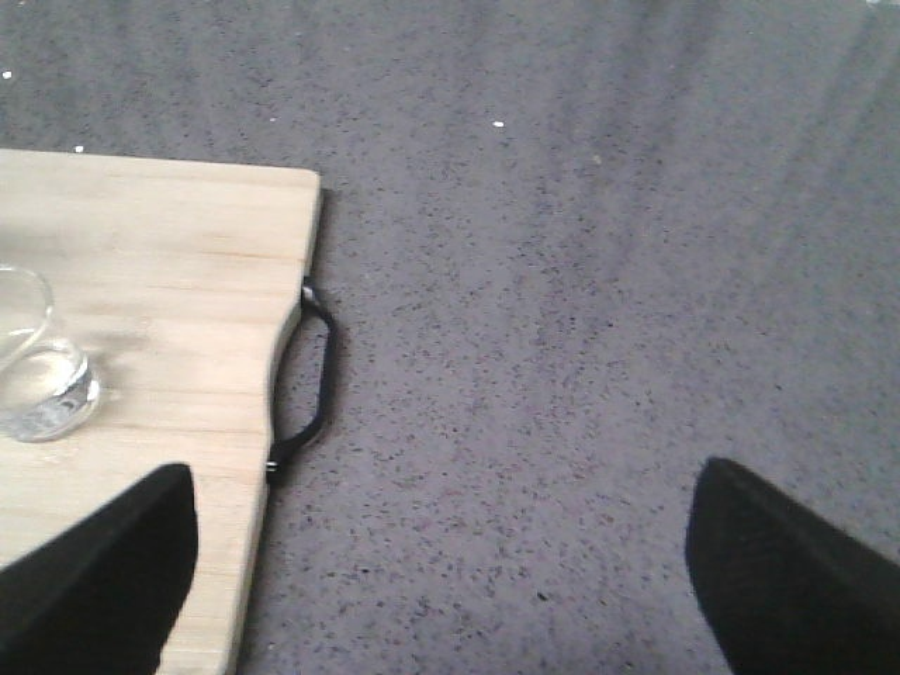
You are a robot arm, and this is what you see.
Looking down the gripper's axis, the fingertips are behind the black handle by 6in.
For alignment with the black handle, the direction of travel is left.
